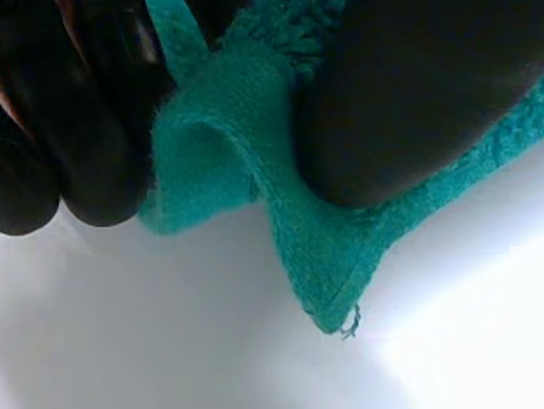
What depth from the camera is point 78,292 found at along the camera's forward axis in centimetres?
21.1

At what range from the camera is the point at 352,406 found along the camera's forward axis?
19.0cm

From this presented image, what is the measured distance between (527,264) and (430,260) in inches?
1.01

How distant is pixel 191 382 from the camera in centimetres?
19.7

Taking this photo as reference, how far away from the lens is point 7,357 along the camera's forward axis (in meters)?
0.21

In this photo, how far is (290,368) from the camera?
0.20 m

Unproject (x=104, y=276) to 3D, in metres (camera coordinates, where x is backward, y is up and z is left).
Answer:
(-0.212, -0.023, 0.053)

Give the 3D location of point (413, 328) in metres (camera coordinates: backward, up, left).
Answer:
(-0.194, -0.035, -0.038)

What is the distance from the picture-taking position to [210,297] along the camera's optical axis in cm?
20.6

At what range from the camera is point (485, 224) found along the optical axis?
0.665ft

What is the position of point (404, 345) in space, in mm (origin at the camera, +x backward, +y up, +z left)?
(-193, -39, -36)

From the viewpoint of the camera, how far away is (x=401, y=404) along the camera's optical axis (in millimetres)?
189

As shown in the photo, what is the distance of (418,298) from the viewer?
7.73 inches
